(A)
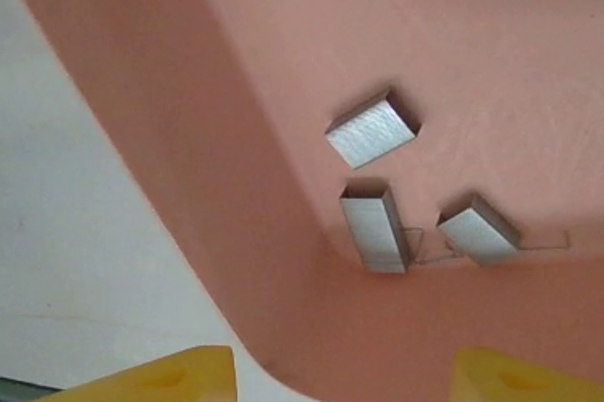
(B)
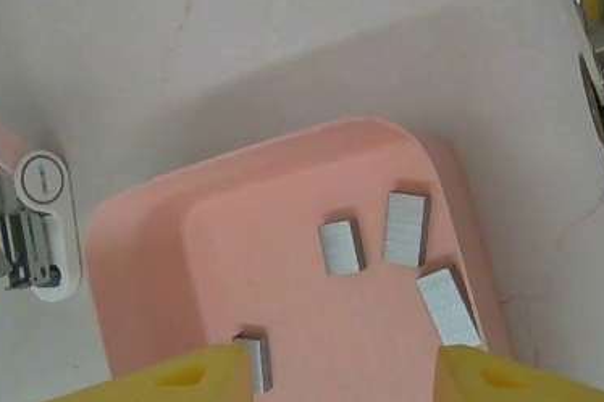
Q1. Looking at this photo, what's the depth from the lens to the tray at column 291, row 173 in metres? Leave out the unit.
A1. 0.225

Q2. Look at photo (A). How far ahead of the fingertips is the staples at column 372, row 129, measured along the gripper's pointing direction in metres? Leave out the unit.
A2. 0.070

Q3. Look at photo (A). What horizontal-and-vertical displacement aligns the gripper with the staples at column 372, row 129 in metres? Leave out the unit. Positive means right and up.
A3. [0.007, 0.008]

